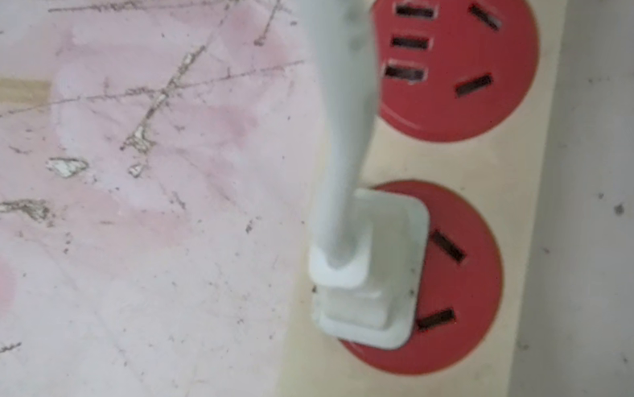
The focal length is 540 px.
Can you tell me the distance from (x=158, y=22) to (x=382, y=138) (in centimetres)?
8.6

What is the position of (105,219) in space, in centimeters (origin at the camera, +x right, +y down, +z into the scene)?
(-6.1, 0.6, 15.5)

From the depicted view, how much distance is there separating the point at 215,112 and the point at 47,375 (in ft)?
0.28

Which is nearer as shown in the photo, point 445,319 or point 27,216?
point 445,319

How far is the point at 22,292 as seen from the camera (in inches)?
6.11

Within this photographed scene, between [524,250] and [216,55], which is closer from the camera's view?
[524,250]

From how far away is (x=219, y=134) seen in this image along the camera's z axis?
0.507ft

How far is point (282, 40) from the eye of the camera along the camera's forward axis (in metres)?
0.16

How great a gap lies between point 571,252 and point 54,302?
0.14m

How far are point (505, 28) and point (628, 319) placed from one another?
72mm

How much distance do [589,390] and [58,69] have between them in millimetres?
169

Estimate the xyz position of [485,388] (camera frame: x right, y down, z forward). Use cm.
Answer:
(3.2, 3.4, 10.3)

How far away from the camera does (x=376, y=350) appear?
0.345 feet

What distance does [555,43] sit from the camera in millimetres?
114

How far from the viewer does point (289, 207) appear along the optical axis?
148mm

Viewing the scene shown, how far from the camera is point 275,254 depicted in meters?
0.15

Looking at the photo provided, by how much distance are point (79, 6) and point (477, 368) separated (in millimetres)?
149

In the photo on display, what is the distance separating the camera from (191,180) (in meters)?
0.15

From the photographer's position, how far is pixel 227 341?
0.14 meters

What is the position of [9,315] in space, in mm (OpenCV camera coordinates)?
(-90, 32, 155)
